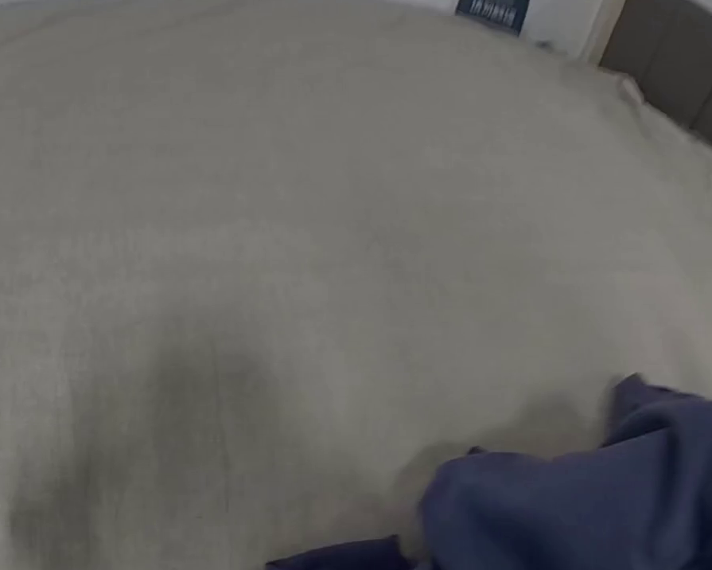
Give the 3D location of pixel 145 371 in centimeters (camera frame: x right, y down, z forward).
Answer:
(-8.8, 3.5, 17.1)

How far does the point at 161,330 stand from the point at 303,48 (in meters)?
0.401

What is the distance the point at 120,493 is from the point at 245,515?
0.048 m

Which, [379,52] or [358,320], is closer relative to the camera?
[358,320]

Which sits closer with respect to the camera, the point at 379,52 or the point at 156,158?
the point at 156,158

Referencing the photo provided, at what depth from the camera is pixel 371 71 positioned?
18.09 inches

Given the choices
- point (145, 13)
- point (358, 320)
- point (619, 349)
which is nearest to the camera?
point (358, 320)

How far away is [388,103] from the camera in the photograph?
0.406m

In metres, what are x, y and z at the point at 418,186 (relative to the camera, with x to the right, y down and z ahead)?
(0.045, -0.069, 0.318)

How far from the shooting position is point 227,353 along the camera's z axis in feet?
0.621

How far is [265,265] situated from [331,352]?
5.8 cm

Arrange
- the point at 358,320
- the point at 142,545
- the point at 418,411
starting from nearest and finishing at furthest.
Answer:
the point at 142,545, the point at 418,411, the point at 358,320

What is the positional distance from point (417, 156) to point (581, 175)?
20.4 centimetres

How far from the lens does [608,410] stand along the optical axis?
24.1 cm

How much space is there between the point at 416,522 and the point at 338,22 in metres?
0.629

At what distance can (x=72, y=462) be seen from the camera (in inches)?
5.39

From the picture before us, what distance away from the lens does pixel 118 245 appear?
8.35 inches

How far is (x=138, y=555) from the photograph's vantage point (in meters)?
0.124

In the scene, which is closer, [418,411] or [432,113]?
[418,411]

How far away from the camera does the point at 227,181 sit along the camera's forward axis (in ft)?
0.878

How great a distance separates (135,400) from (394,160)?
25.1 cm

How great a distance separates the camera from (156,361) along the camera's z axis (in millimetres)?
176

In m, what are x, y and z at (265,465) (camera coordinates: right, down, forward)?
(-0.033, 0.069, 0.162)
